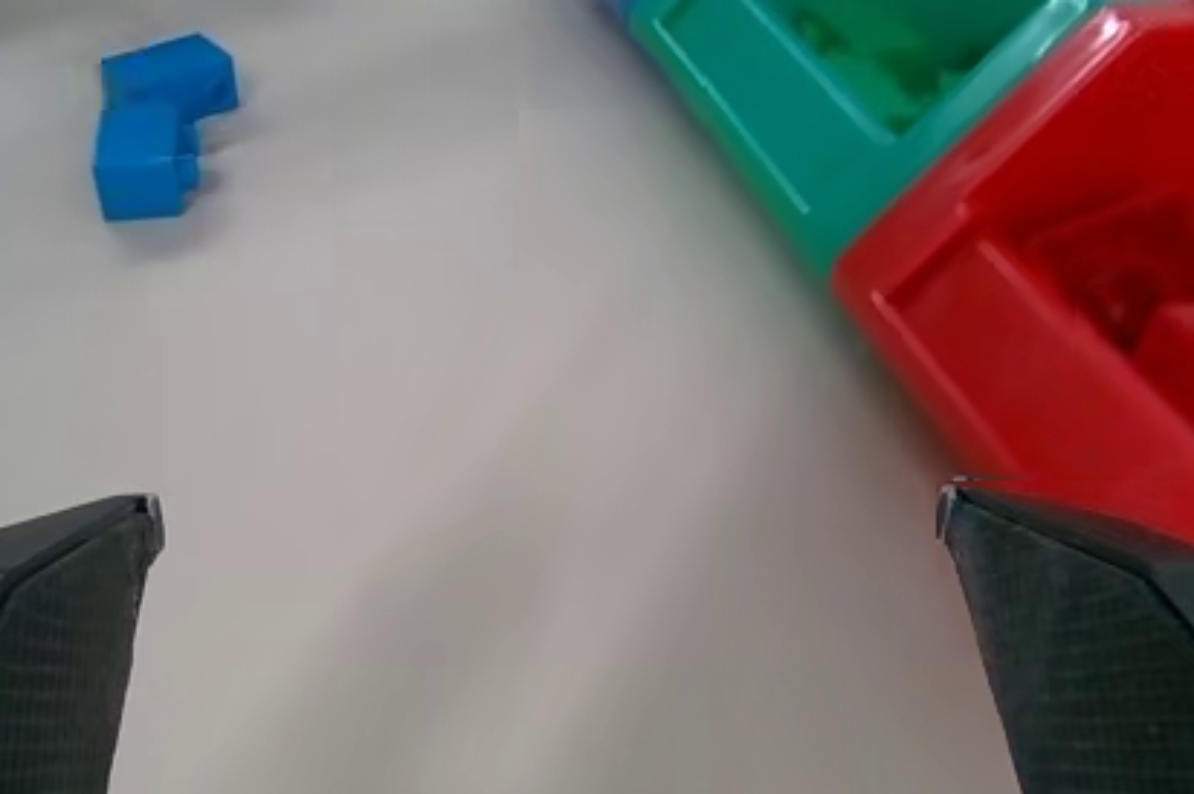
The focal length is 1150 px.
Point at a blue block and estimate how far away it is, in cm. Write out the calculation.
Position in the image: (186, 73)
Edges: (104, 95), (232, 70)
Size in pixels = √((232 - 104)² + (95 - 70)²) = 130 px
Real size ≈ 3.4 cm
Distance = focal length × real size / size in pixels = 1150 × 3.4 / 130 = 30.1 cm
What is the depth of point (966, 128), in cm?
20.1
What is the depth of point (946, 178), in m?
0.200
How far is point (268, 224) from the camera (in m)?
0.270
